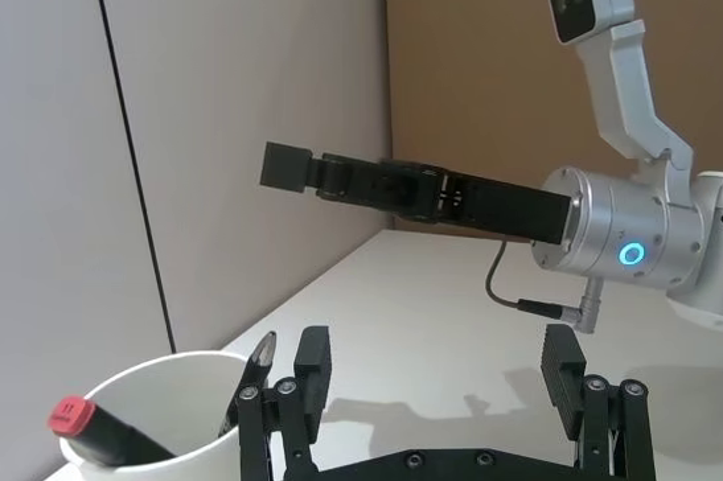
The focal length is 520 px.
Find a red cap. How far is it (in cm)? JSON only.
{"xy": [69, 418], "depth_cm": 18.3}
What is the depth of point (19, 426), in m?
0.341
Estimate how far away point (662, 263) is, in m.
0.275
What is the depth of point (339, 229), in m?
0.721
